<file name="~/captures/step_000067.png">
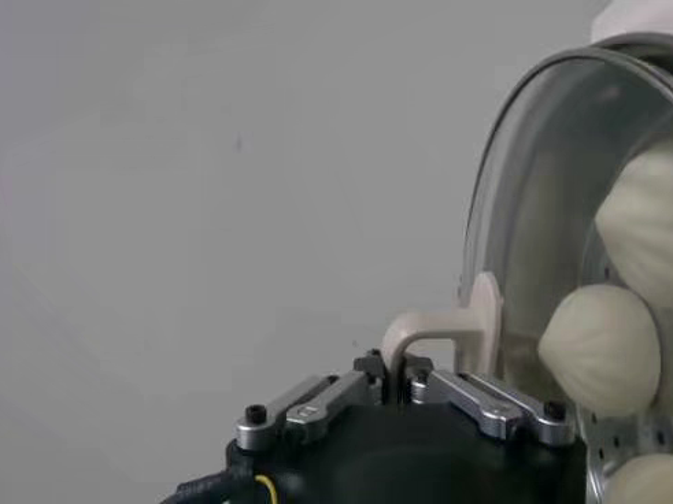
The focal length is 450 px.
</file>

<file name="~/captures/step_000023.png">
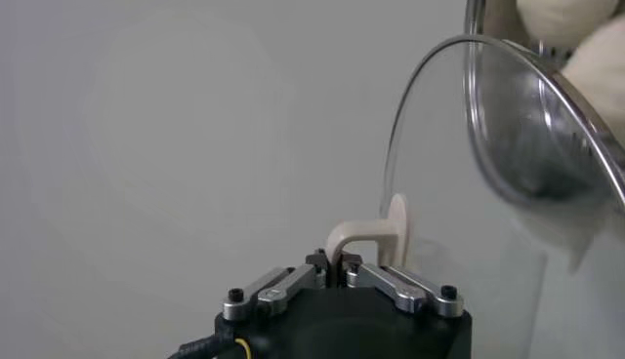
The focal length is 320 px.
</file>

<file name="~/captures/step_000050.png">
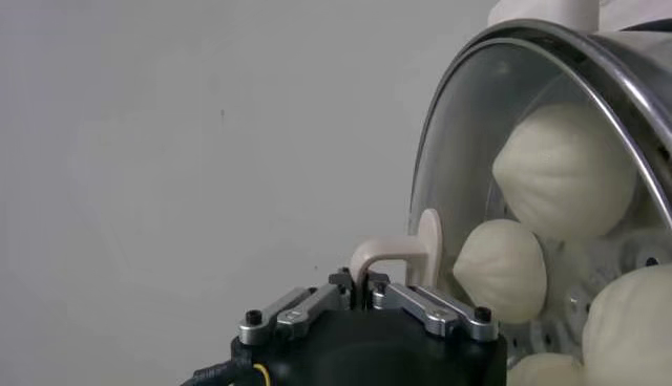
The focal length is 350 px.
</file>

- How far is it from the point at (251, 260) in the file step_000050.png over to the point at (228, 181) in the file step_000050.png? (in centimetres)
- about 12.2 cm
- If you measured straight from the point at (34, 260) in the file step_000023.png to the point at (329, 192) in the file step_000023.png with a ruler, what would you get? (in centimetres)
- about 71.7 cm
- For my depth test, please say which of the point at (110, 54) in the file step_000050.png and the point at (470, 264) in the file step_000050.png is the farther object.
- the point at (110, 54) in the file step_000050.png
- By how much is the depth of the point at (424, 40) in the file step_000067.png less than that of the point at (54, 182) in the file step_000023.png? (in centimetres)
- 18.5 cm
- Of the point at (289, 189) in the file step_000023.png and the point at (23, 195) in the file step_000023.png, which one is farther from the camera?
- the point at (23, 195) in the file step_000023.png
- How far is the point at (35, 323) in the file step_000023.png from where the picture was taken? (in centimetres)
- about 79.4 cm
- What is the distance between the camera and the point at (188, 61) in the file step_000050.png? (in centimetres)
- about 48.7 cm
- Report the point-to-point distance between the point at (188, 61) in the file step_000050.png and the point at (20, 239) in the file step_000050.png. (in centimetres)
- about 36.5 cm
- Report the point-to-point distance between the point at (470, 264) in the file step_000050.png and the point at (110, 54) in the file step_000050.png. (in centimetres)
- about 54.3 cm
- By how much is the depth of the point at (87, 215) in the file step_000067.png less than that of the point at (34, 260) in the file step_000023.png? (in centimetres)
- 20.2 cm
